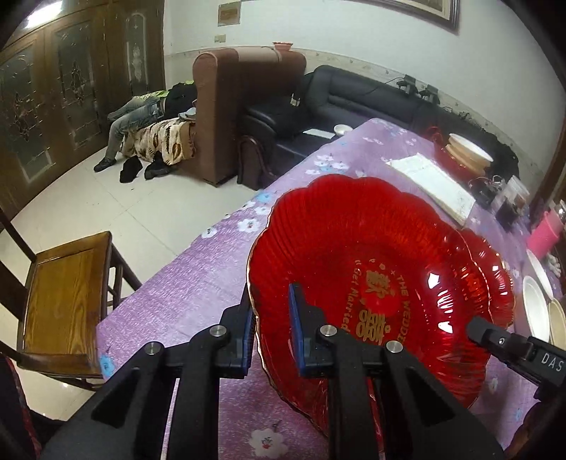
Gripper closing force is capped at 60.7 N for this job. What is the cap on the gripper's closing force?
The closing force is capped at 60.7 N.

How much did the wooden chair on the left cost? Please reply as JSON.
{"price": null, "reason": "The photo can't show what the chair cost."}

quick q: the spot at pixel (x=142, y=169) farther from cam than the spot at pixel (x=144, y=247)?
yes

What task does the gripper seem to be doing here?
It seems to be picking up or handling a shiny scalloped dish at a table.

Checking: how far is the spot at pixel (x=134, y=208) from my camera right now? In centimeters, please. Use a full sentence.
Judging by eye, the spot at pixel (x=134, y=208) is 127.5 cm from the camera.

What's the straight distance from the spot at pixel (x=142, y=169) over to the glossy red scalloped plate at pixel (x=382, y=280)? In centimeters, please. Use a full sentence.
The distance of the spot at pixel (x=142, y=169) from the glossy red scalloped plate at pixel (x=382, y=280) is about 195.7 cm.

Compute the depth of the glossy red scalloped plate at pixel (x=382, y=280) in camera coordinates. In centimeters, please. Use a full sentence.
The glossy red scalloped plate at pixel (x=382, y=280) lies at roughly 16.1 cm from the camera.

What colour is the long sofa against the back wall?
The long sofa is black.

